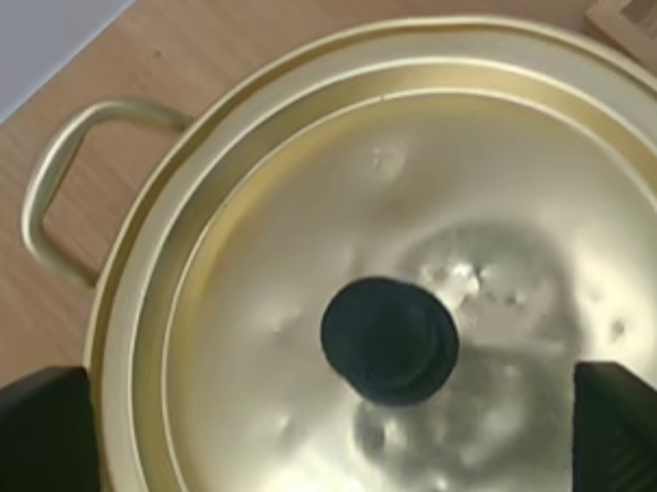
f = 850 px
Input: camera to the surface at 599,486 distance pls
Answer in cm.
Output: 10 centimeters.
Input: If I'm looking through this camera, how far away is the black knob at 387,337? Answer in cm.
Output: 17 centimeters.
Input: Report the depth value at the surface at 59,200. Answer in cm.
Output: 34 centimeters.
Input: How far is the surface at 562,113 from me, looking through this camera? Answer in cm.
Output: 20 centimeters.
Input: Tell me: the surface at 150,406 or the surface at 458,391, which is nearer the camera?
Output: The surface at 458,391.
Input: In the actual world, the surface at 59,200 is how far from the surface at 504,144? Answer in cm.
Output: 20 centimeters.
